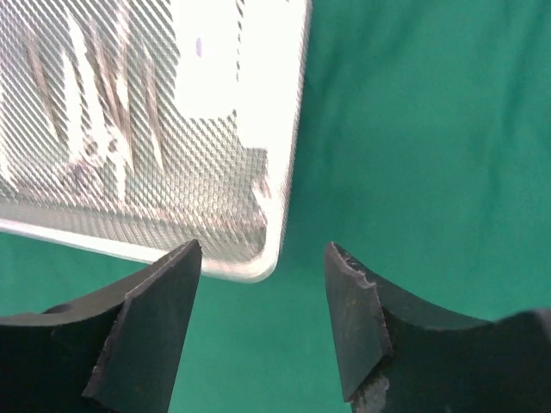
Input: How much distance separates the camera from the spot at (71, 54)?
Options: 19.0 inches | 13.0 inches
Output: 13.0 inches
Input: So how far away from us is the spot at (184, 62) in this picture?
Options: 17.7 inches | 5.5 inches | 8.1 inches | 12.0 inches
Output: 12.0 inches
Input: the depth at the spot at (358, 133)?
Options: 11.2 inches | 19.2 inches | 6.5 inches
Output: 11.2 inches
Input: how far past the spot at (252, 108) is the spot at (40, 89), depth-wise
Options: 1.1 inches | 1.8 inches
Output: 1.8 inches
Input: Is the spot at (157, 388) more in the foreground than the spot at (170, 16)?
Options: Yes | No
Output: Yes
